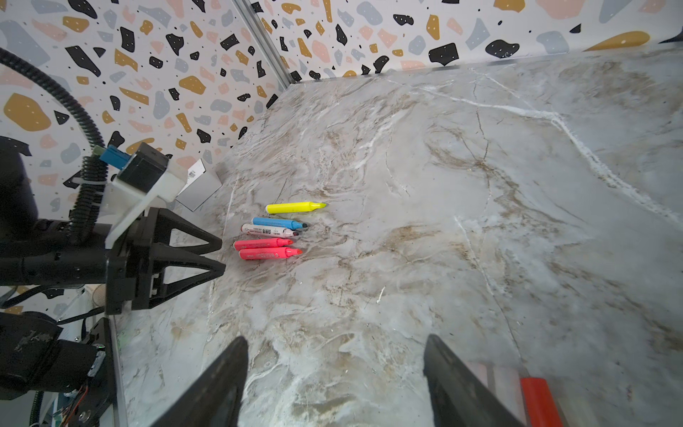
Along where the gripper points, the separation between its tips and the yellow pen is 11.1 inches.
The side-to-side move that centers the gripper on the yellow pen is 2.1 inches to the left.
